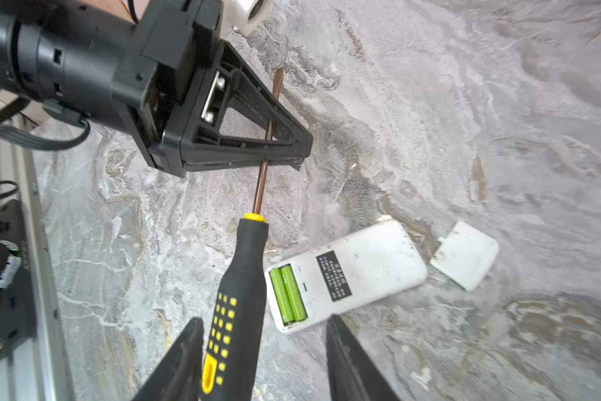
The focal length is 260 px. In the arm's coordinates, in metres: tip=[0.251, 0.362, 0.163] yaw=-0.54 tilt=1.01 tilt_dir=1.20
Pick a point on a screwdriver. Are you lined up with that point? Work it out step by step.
Screwdriver: at (232, 349)
Going straight down, the gripper lands at: (308, 335)
Error right in the image: about -0.023 m
Error up in the image: about -0.007 m
Image right, in the arm's axes = (cos(yaw), sin(yaw)) = (cos(-0.54), sin(-0.54)) = (0.858, -0.514)
Image up, in the arm's axes = (-sin(yaw), cos(yaw)) = (0.514, 0.858)
Move = error right * image right + error up * image up = -0.023 * (0.858, -0.514) + (-0.007) * (0.514, 0.858) = (-0.023, 0.006) m
Goal = tip + move = (0.251, 0.362) + (-0.023, 0.006) = (0.228, 0.368) m
Length of the move = sqrt((-0.023)^2 + 0.006^2) = 0.024 m
Lined up (within 0.02 m)? 0.024 >= 0.02, so no
